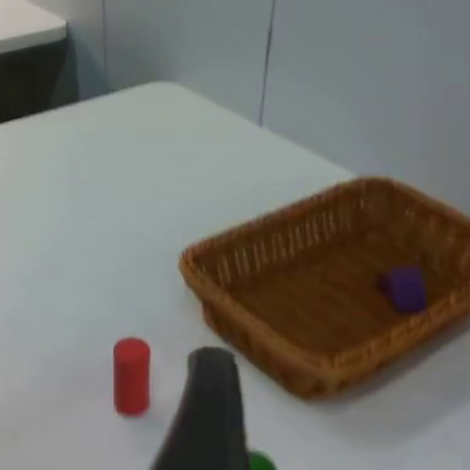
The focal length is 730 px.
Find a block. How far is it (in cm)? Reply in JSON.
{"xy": [401, 287], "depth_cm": 71.0}
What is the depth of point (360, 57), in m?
0.911
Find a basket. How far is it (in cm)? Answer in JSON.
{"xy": [247, 321], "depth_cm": 60.7}
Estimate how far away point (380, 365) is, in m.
0.629
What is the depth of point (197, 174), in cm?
93.5
